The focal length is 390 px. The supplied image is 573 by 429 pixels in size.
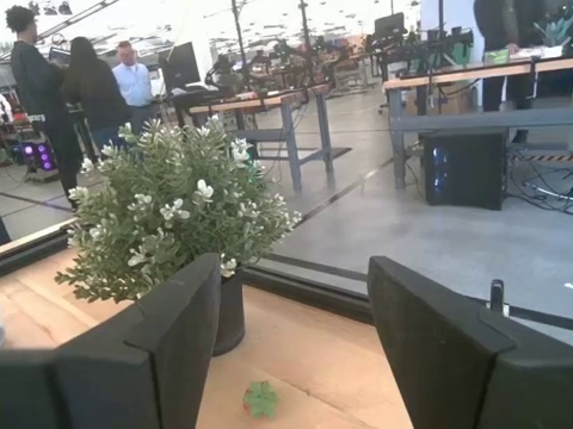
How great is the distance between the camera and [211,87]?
333.3cm

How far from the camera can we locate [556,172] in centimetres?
289.9

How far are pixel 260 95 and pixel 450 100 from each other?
1513mm

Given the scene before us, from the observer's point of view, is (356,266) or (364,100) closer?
(356,266)

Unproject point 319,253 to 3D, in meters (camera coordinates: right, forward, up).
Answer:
(0.193, 2.360, -0.233)

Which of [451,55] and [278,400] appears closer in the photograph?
[278,400]

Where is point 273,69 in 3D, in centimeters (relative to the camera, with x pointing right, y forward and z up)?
(-11.6, 339.1, 127.2)

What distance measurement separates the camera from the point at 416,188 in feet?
10.31

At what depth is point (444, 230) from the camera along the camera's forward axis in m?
2.40

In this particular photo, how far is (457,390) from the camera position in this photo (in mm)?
70

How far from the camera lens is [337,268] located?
7.078 ft

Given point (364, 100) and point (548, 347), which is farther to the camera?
point (364, 100)

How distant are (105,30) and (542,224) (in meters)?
4.01

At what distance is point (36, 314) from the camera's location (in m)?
0.50

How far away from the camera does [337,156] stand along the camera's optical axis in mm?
3668

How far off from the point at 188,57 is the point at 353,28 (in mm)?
1433

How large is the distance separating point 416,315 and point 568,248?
2.36 metres
